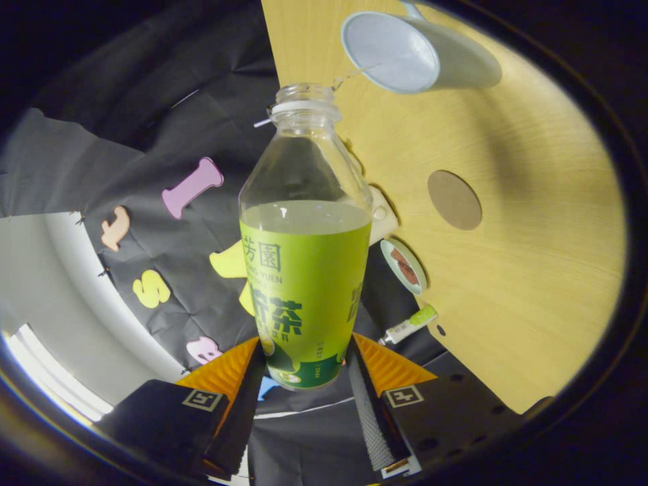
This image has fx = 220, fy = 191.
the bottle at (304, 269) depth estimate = 8.1 centimetres
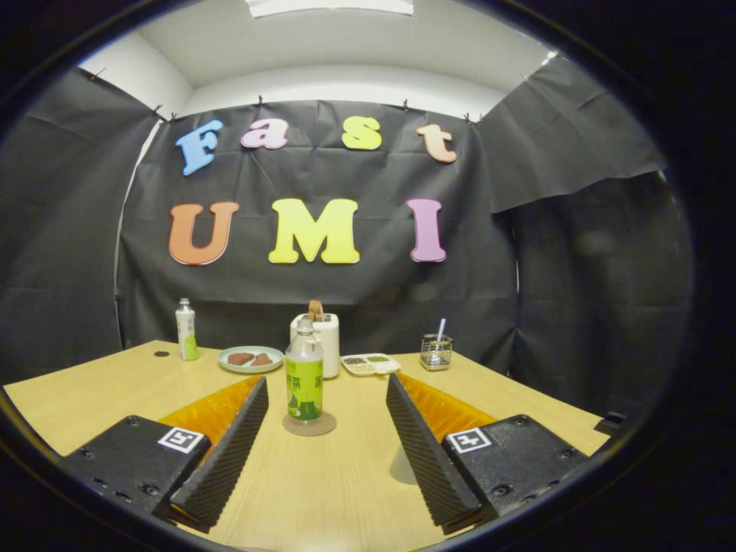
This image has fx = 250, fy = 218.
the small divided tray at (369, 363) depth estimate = 65.8 centimetres
